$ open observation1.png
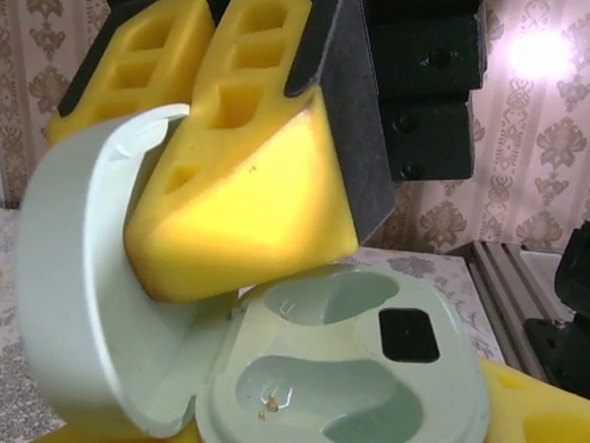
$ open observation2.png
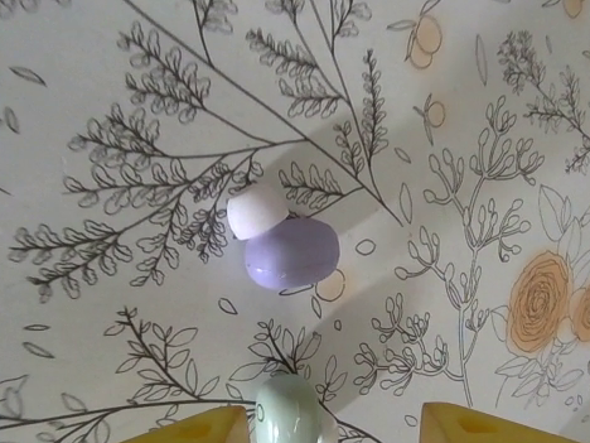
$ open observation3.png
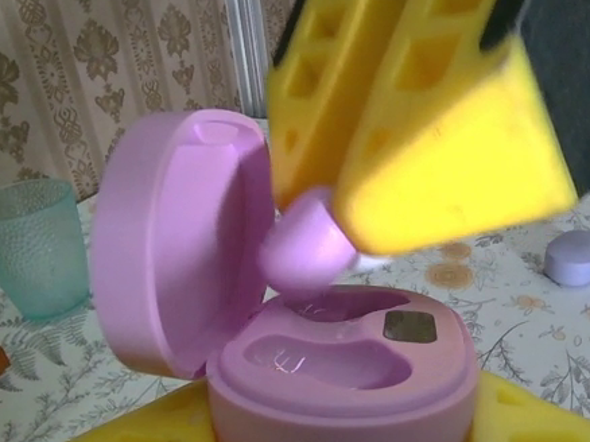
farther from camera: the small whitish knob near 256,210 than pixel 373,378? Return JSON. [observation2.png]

{"result": false}

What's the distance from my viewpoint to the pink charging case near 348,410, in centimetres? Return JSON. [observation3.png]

{"result_cm": 7}

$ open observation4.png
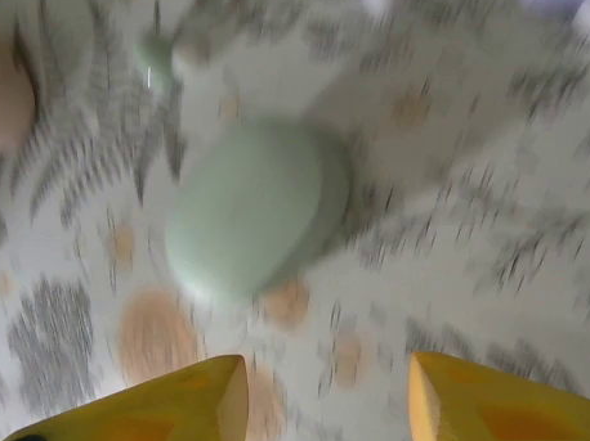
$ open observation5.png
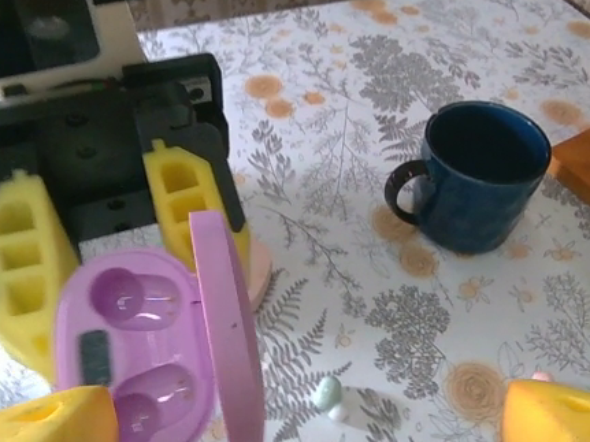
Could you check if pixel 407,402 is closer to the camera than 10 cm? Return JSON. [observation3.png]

{"result": true}

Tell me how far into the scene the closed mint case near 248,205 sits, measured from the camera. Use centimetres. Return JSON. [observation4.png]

{"result_cm": 13}

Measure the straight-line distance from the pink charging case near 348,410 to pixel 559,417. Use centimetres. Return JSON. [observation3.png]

{"result_cm": 3}

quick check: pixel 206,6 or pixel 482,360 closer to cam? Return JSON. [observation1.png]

{"result": "pixel 482,360"}

